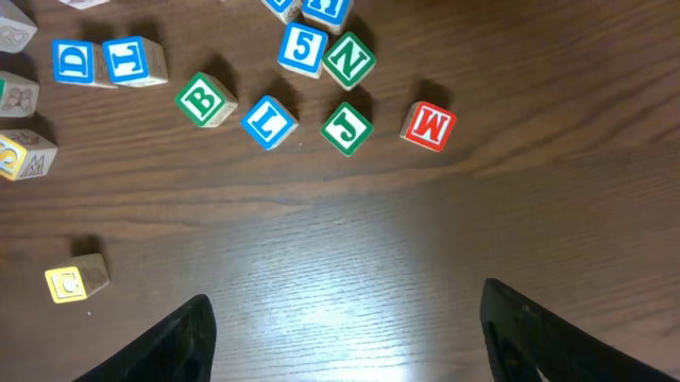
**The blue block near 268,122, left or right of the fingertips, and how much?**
Left: 2 inches

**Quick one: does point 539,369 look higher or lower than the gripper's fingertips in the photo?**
Lower

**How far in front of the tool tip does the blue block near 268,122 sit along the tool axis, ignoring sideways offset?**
Around 7 inches

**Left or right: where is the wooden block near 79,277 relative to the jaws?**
Left

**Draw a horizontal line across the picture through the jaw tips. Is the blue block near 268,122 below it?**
No

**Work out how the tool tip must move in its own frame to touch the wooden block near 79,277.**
Left: 9 inches / down: 5 inches / forward: 6 inches

